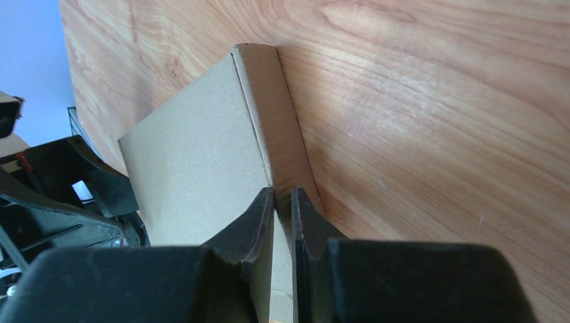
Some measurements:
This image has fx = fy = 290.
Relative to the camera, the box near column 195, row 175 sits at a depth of 198 mm.
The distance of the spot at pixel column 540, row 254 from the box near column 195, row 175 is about 180 mm.
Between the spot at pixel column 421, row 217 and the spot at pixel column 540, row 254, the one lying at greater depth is the spot at pixel column 421, row 217.
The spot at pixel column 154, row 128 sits 227 mm from the camera.
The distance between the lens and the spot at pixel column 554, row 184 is 93 mm.
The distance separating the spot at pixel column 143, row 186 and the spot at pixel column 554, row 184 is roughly 285 mm.
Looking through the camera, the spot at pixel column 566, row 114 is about 87 mm away.
